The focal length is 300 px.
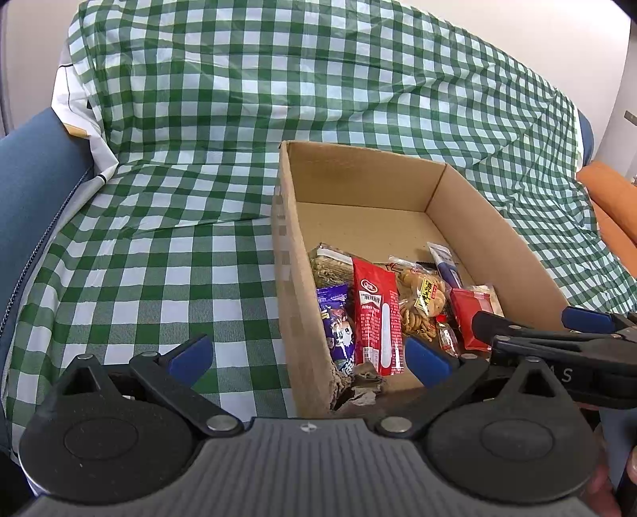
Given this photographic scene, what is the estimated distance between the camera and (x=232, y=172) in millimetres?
535

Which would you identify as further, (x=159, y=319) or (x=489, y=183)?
(x=489, y=183)

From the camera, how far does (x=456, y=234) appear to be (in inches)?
16.93

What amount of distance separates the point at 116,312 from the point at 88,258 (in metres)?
0.117

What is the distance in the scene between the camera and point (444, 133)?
63.8 cm

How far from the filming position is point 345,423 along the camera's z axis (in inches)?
2.38

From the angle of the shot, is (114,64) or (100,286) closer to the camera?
(100,286)

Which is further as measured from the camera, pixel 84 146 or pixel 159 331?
pixel 84 146

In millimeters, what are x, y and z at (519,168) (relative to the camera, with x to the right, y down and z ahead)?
(670, -315, 744)

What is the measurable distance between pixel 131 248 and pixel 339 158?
0.323 metres

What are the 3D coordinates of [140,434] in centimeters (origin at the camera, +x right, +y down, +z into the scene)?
(-3.8, 3.7, 5.0)

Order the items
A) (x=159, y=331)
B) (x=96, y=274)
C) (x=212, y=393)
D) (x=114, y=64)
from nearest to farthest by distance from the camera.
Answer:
1. (x=212, y=393)
2. (x=159, y=331)
3. (x=96, y=274)
4. (x=114, y=64)

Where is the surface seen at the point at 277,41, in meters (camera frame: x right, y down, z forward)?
(-0.070, -0.466, 0.485)

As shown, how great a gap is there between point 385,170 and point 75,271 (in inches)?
18.78

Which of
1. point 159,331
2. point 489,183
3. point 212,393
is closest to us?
point 212,393

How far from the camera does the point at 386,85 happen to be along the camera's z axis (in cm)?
57.6

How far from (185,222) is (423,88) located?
622 millimetres

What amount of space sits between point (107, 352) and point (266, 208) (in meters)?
0.323

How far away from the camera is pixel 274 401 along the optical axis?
260mm

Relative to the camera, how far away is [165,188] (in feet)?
1.505

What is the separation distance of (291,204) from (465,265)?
0.969 ft

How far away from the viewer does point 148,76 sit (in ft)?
1.389

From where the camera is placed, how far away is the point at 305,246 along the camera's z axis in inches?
15.07
